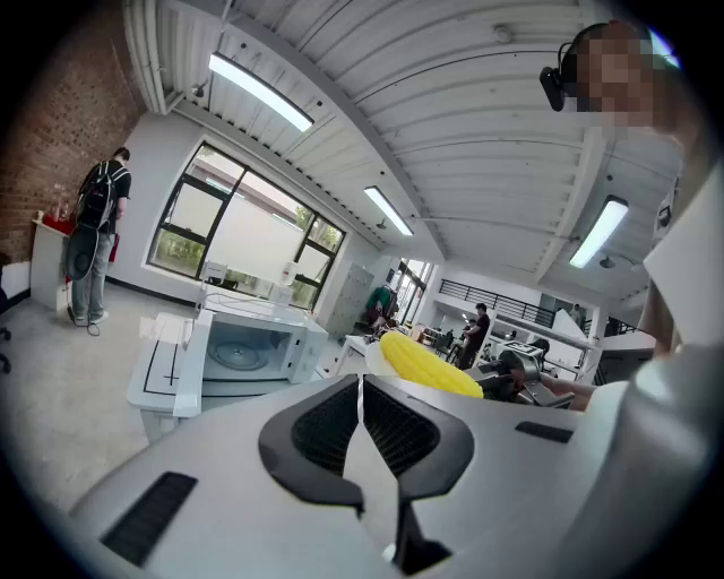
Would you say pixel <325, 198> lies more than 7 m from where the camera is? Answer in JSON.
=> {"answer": false}
